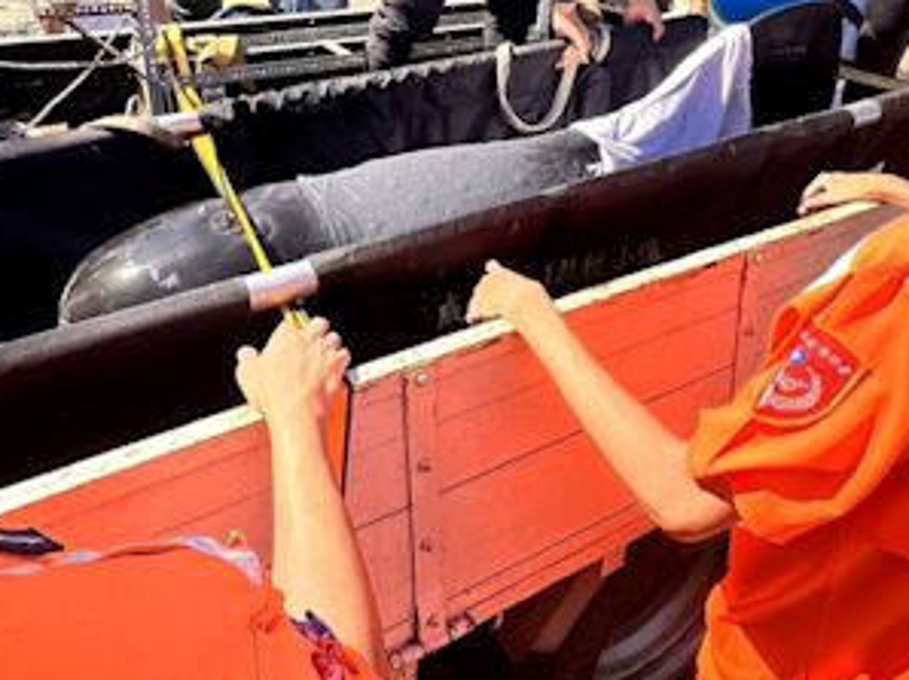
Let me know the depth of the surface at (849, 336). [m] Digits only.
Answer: 0.96
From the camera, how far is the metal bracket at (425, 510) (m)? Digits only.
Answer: 1.35
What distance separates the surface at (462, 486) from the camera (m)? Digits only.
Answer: 1.38
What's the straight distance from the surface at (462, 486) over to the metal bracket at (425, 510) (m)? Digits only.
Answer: 0.06
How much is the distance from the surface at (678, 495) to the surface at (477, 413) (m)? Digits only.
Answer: 0.29
